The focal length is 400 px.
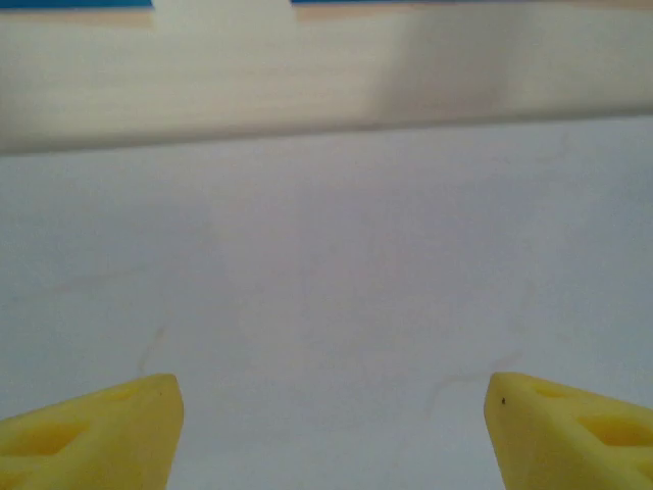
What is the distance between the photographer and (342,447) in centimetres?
25.9

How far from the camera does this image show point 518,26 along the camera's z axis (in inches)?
16.77

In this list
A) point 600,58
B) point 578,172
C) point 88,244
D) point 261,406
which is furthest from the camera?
point 600,58

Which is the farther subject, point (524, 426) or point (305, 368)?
point (305, 368)

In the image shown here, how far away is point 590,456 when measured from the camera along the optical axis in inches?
2.37

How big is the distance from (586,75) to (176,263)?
0.520m

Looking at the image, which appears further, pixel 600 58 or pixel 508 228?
pixel 600 58

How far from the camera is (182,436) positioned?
0.259 meters

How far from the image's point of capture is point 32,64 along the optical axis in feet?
1.248

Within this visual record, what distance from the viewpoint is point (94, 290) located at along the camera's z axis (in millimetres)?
325

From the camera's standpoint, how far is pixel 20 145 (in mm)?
441

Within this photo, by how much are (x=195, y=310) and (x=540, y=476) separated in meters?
0.284

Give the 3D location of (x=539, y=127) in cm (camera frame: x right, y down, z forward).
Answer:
(25.9, -14.3, 48.6)

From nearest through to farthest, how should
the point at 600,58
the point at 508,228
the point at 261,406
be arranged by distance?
the point at 261,406
the point at 508,228
the point at 600,58

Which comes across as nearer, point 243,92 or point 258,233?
point 258,233

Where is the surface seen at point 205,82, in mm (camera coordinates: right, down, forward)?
(-127, -170, 419)

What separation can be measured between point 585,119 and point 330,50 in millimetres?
345

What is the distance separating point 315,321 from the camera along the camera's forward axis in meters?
0.315

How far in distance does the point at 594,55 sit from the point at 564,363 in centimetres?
38.0

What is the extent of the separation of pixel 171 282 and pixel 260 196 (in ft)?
0.394

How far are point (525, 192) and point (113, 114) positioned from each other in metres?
0.446

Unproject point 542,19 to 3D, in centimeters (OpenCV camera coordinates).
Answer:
(23.0, -24.0, 42.5)

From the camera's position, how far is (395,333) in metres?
0.311
